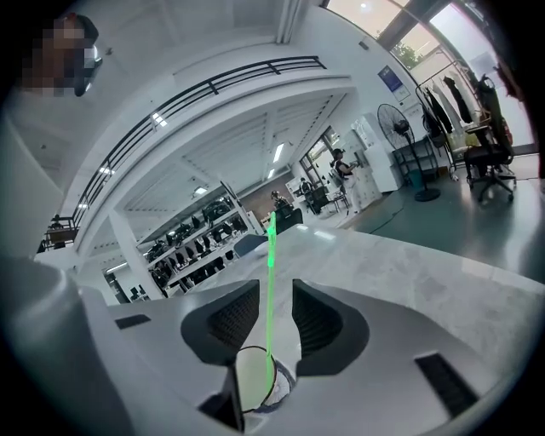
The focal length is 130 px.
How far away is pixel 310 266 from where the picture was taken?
0.377 metres

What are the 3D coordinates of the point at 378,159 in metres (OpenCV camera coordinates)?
(2.156, -1.195, 2.082)

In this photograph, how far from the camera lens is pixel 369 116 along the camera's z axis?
1909 mm

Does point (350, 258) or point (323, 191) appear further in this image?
point (323, 191)

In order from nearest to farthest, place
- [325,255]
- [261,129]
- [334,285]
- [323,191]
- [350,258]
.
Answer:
[334,285] < [350,258] < [325,255] < [261,129] < [323,191]

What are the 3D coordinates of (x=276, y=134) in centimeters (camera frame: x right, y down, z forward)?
(7.6, -227.6, 314.2)

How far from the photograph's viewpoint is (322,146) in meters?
4.025

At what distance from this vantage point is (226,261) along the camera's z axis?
88.88 inches

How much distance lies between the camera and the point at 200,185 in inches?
135.61

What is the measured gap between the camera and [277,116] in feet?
7.944

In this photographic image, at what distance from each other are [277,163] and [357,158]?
2.607 m

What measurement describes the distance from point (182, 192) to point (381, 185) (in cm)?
502.7

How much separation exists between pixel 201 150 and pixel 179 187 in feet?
4.368

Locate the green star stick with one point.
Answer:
(270, 290)

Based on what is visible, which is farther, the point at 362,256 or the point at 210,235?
the point at 210,235

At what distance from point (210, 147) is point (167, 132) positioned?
1016 mm

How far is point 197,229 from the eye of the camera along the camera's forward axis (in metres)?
2.153

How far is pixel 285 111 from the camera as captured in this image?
241.1cm
